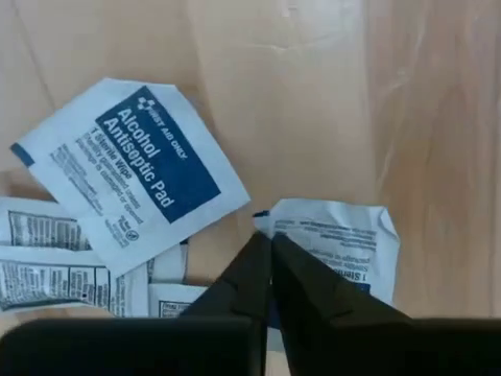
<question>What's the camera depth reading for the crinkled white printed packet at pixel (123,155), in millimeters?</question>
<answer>Looks like 80 millimetres.</answer>
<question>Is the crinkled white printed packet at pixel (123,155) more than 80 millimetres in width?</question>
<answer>no</answer>
